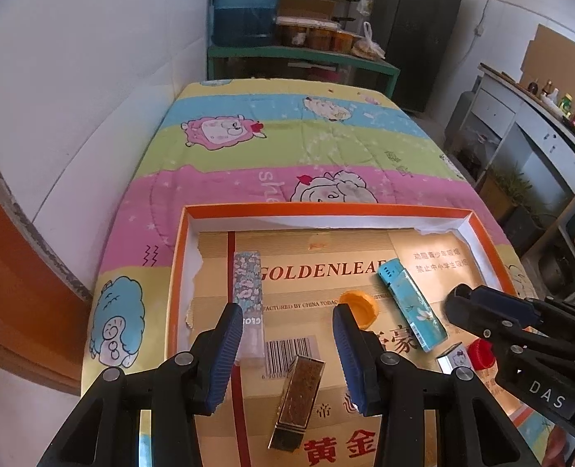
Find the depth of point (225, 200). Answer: 24.4 centimeters
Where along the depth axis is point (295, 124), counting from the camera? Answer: 36.5 centimeters
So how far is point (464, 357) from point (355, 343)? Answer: 14.0 centimeters
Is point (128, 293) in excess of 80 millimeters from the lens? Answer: yes
